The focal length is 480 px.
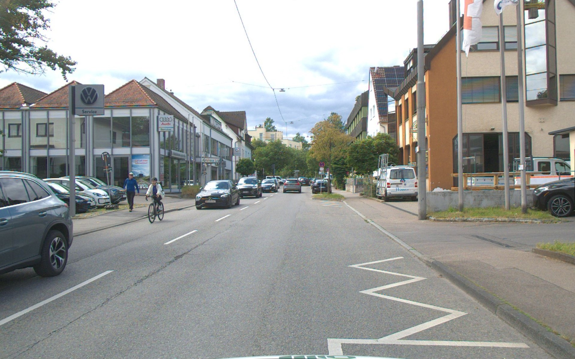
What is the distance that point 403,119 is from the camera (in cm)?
3540

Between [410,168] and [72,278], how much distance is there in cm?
2328

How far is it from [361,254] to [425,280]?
8.11 ft

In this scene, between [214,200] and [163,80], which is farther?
[163,80]

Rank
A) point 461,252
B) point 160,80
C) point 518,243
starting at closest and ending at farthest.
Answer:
1. point 461,252
2. point 518,243
3. point 160,80

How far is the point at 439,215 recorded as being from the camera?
16338 millimetres

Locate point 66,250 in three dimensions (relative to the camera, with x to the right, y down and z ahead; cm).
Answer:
(-382, 120, 819)

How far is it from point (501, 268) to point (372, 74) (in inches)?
1746

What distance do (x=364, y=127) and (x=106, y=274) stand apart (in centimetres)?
5386

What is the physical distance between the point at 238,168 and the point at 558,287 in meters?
62.9

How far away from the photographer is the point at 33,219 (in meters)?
7.16

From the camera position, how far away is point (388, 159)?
1380 inches

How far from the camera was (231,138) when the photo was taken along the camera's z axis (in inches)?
2852

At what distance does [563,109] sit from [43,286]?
28.4m

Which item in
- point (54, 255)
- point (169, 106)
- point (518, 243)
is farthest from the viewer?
point (169, 106)

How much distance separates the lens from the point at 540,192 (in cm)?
1508

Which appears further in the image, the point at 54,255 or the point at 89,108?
the point at 89,108

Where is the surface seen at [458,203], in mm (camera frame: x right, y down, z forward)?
(5937, 927, 17206)

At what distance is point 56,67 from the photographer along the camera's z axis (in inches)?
546

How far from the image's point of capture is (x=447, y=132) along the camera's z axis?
27.6 metres

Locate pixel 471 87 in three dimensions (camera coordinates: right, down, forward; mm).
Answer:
(10326, -4890, 27824)

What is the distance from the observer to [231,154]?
7379 centimetres
